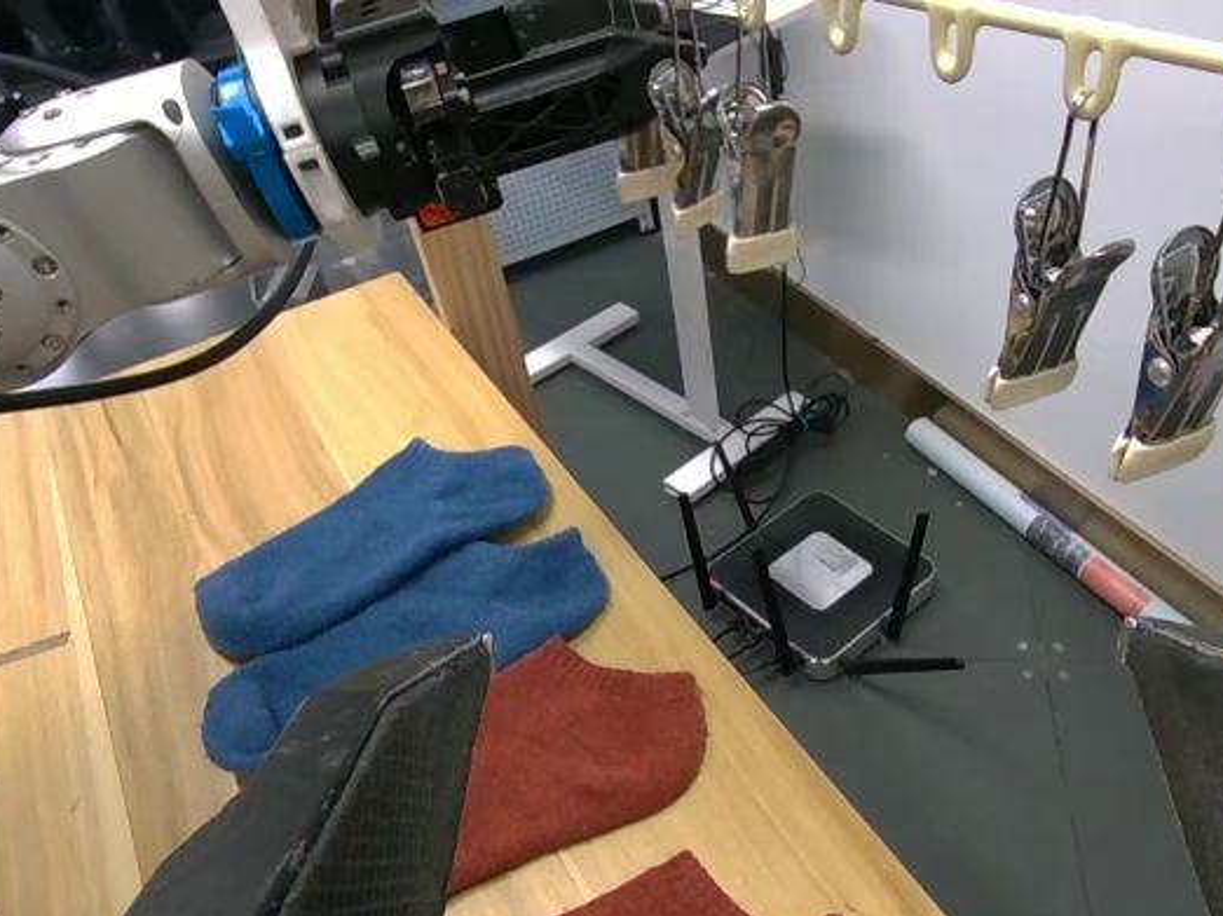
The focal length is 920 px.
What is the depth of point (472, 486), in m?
0.473
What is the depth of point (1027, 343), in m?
0.228
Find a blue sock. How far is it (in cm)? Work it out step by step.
Pixel: (429, 502)
Opposite edges: (202, 627), (524, 450)
Size in pixels = √((524 − 202)² + (627 − 450)²) = 367 px
Real size ≈ 17.7 cm
Distance = focal length × real size / size in pixels = 920 × 17.7 / 367 = 44.4 cm
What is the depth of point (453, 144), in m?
0.264
